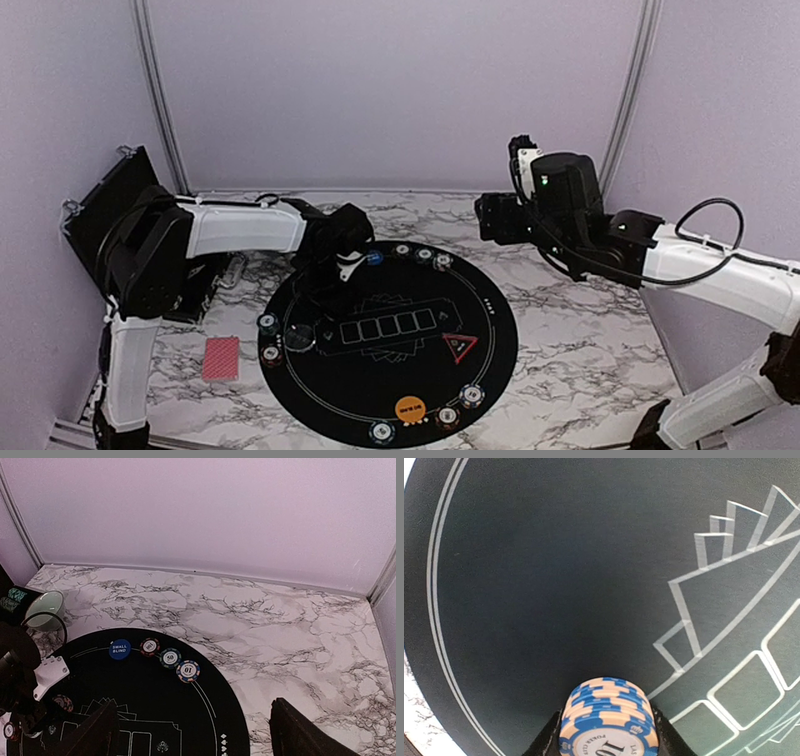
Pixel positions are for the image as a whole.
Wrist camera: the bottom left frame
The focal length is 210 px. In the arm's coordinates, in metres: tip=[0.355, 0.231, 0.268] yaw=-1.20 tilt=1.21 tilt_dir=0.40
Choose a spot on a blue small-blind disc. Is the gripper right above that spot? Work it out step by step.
Blue small-blind disc: at (120, 649)
Where the gripper would land: (205, 751)
Gap right in the image ≈ -0.167 m
Gap up in the image ≈ 0.194 m
Image right, in the arm's axes = (cos(yaw), sin(yaw)) = (cos(-1.20), sin(-1.20)) = (0.362, -0.932)
Image up, in the arm's axes = (-sin(yaw), cos(yaw)) = (0.932, 0.362)
Move = gap right * image right + gap up * image up = -0.167 * (0.362, -0.932) + 0.194 * (0.932, 0.362) = (0.120, 0.226) m
Target = tip + move = (0.355, 0.231) + (0.120, 0.226) = (0.475, 0.457) m
Length of the move = sqrt(0.120^2 + 0.226^2) = 0.256 m
Lined up (within 0.02 m)? 0.256 >= 0.02, so no
